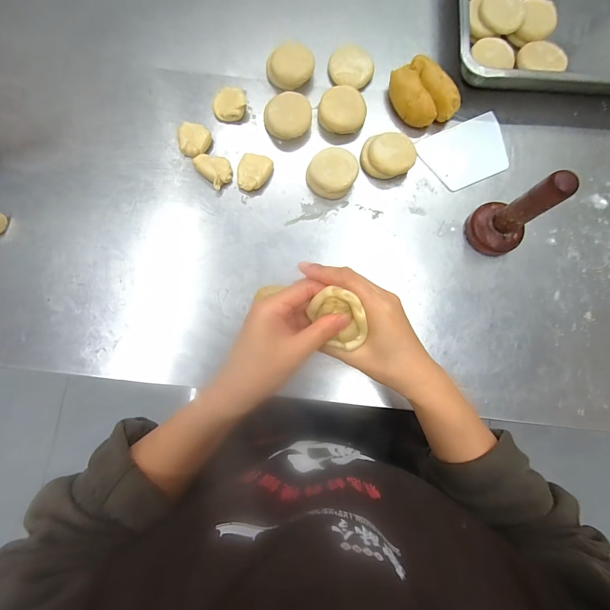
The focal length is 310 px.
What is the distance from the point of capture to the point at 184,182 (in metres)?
0.422

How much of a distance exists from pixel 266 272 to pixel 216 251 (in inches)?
2.80

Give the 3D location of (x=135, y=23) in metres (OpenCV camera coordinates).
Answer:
(-0.256, -0.425, 0.466)

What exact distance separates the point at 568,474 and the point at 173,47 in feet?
6.425

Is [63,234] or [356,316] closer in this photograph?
[356,316]

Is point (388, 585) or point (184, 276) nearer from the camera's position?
point (388, 585)

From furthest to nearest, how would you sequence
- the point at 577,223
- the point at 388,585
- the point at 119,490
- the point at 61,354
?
the point at 577,223 > the point at 61,354 > the point at 119,490 > the point at 388,585

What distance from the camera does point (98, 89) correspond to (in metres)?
0.439

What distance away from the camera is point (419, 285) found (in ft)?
1.351

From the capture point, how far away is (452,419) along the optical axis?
0.866 feet

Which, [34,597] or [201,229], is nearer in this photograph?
[34,597]

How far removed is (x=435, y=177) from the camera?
1.418 ft

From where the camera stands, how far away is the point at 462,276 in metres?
0.412

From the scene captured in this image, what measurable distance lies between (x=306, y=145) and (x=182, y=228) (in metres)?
0.212

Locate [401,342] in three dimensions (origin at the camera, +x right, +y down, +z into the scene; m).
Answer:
(0.080, 0.031, 0.257)

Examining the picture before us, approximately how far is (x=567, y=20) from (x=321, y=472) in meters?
0.744

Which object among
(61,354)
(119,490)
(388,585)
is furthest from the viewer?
(61,354)

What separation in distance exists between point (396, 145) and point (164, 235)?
33.2 centimetres

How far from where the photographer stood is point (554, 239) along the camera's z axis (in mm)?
420

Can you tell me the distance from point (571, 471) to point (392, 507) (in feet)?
5.441

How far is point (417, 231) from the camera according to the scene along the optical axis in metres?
0.419

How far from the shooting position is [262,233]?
0.414 m

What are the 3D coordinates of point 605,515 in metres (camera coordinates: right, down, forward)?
(1.230, 0.862, 1.264)
